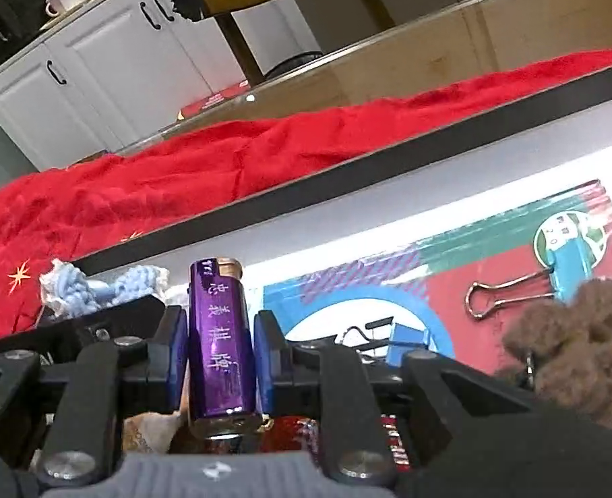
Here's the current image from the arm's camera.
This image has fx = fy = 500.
> Where in the image do you see a purple lighter, and how far from the camera (in inches)?
(220, 344), 4.7 inches
